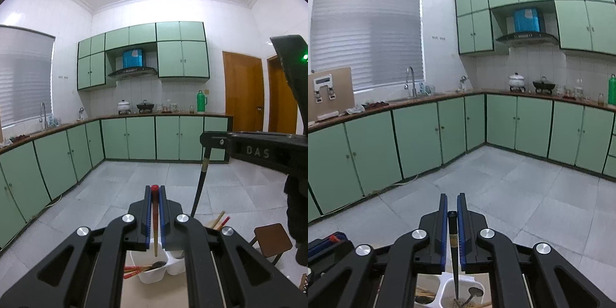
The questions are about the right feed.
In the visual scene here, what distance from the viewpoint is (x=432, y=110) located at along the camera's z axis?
69.08 inches

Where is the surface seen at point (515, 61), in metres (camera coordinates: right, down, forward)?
(0.825, -1.383, 2.401)

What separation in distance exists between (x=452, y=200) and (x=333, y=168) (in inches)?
40.39

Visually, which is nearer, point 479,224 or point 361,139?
point 479,224

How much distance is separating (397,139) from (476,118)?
3.781ft

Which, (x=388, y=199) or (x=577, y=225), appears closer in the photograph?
(x=577, y=225)

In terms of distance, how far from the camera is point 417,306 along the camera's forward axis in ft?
0.759

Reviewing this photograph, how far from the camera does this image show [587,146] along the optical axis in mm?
1652

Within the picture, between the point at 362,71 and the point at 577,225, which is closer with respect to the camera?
the point at 577,225

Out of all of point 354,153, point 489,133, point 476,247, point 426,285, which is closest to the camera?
point 476,247

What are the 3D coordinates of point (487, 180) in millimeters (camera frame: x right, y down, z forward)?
(248, 261, 1776)

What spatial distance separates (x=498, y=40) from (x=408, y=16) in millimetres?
1211

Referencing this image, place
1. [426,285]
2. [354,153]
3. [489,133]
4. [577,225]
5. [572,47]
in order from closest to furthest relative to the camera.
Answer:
[426,285] < [577,225] < [354,153] < [572,47] < [489,133]

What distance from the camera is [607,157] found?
4.950 ft

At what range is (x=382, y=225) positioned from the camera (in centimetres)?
119.8

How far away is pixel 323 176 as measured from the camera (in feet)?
3.629

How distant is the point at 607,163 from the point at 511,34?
74.40 inches

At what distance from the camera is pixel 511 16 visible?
6.846ft

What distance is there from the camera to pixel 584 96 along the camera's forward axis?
1.830 m

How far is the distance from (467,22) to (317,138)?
97.44 inches

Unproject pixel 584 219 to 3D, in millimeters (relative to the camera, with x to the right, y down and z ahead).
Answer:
(974, 517, 1120)

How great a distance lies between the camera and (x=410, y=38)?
6.151 feet

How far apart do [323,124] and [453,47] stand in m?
2.162
